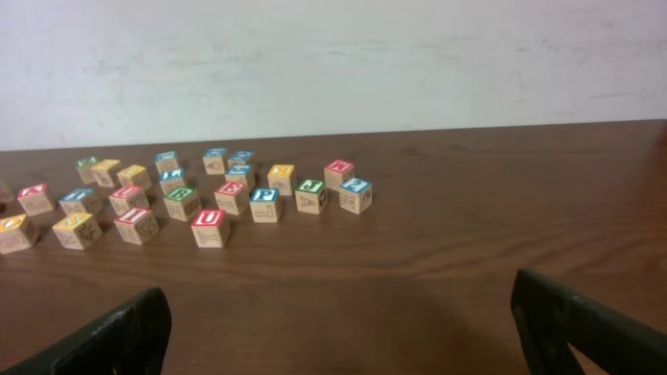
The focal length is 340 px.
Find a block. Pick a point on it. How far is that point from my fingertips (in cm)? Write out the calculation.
Where the fingertips would meet: pixel (329, 309), depth ≈ 9.5 cm
Block: pixel (212, 228), depth ≈ 36.0 cm
Forward = object depth - fingertip depth = 36.0 - 9.5 = 26.5 cm
Right of the fingertips ≈ -12.5 cm
Down from the fingertips ≈ 1.1 cm
Total distance = sqrt(forward^2 + right^2 + down^2) = sqrt(26.5^2 + (-12.5)^2 + 1.1^2) = 29.3 cm
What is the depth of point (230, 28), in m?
0.535
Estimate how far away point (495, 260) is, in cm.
33.0
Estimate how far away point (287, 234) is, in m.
0.385
